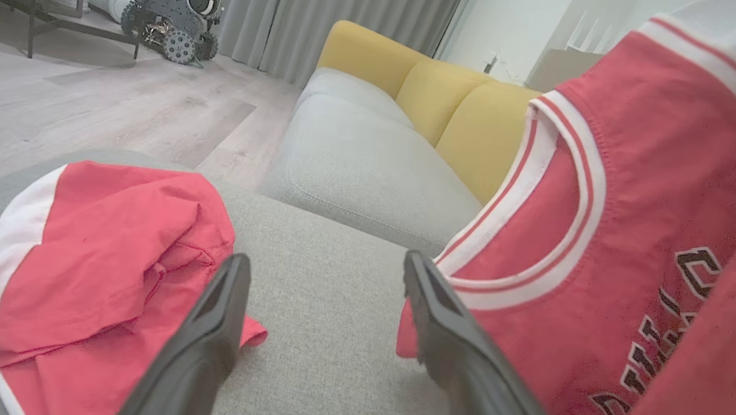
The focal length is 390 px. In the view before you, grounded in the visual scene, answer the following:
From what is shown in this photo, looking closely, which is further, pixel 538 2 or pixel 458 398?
pixel 538 2

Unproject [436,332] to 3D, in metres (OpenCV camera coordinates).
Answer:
(0.014, 0.026, 0.081)

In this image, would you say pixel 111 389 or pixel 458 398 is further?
pixel 111 389

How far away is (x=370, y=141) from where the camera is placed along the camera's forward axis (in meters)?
1.11

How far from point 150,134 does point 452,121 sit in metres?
1.20

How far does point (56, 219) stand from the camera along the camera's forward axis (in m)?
0.28

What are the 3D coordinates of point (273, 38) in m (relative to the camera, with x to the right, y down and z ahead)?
(-0.837, -1.487, 3.456)

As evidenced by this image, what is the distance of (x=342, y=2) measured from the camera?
3405mm

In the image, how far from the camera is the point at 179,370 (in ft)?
0.22

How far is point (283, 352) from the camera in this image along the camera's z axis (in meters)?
0.28

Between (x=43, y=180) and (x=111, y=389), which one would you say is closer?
(x=111, y=389)

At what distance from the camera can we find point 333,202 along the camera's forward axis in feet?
2.29

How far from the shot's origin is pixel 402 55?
109.08 inches

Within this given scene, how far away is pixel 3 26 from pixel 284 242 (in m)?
2.31

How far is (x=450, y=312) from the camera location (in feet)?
0.27

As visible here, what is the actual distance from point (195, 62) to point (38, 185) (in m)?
2.80

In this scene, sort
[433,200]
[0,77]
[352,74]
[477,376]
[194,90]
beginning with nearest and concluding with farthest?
[477,376], [433,200], [0,77], [194,90], [352,74]

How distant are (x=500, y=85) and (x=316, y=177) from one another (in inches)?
41.97

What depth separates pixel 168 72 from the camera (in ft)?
7.24

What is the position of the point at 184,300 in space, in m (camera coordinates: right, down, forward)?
(-0.128, 0.065, 0.258)

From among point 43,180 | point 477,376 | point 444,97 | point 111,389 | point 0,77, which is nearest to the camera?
point 477,376

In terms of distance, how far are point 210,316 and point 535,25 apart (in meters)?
2.33

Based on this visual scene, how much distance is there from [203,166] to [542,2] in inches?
72.07
